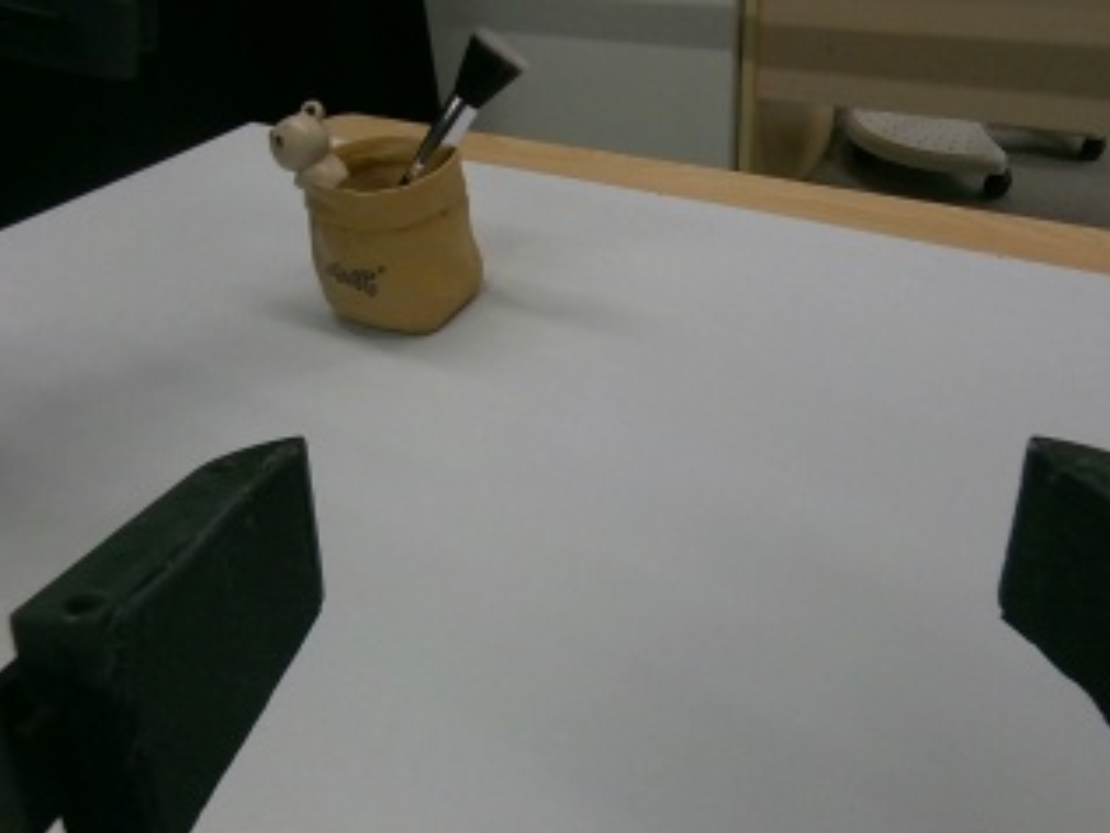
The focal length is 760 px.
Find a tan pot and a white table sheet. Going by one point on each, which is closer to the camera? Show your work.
Tan pot: at (397, 264), depth: about 35.7 cm
White table sheet: at (667, 481), depth: about 29.2 cm
Depths: 29.2 < 35.7
Closer to the camera: white table sheet
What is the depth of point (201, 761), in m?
0.07
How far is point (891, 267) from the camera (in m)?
0.40
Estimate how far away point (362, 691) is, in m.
0.23
